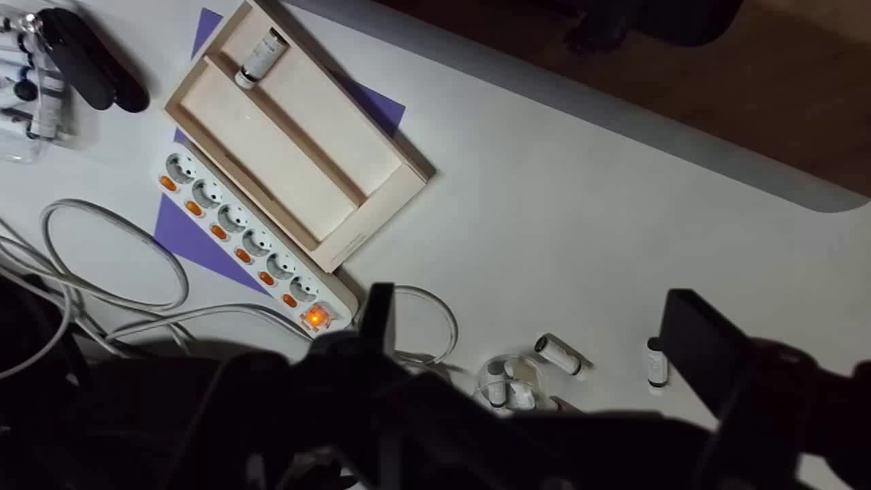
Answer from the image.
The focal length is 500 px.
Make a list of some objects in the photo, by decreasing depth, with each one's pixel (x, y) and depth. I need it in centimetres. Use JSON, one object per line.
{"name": "white cable", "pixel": [24, 255], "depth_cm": 74.0}
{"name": "small white bottle", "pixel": [495, 384], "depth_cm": 69.9}
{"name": "purple paper sheet", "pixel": [175, 230], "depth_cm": 69.3}
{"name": "clear plastic container", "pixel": [522, 386], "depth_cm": 68.4}
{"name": "small white bottle", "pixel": [552, 352], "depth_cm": 66.7}
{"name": "white power strip", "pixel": [316, 299], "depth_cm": 66.3}
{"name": "clear plastic container", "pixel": [26, 126], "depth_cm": 63.9}
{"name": "small white bottle", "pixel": [47, 119], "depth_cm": 62.0}
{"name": "small white bottle", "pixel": [21, 92], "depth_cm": 60.6}
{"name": "wooden tray", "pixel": [296, 143], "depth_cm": 59.8}
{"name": "black handheld tool", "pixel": [75, 49], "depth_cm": 56.5}
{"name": "small white bottle", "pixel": [266, 53], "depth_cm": 55.3}

